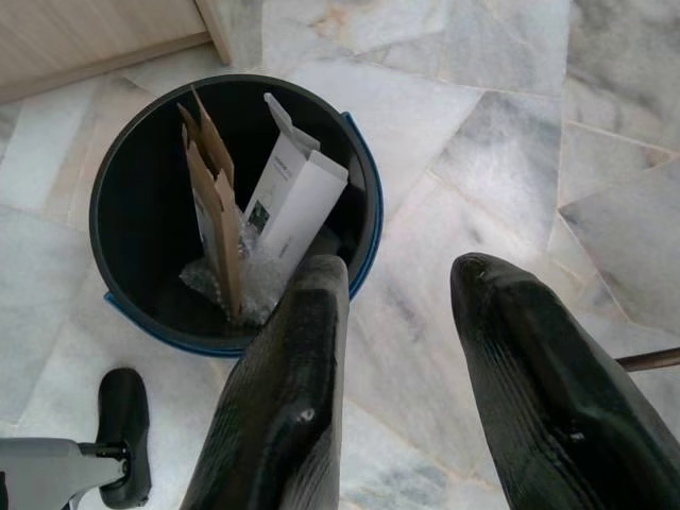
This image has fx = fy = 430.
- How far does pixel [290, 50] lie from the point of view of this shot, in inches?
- Roughly 31.3 inches.
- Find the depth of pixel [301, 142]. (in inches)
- Roughly 20.1 inches.
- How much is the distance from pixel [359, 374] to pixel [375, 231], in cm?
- Roughly 29.5 centimetres.
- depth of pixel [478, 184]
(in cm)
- Roughly 73.2 centimetres.
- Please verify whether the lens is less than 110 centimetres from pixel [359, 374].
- Yes.
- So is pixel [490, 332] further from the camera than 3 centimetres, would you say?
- Yes.
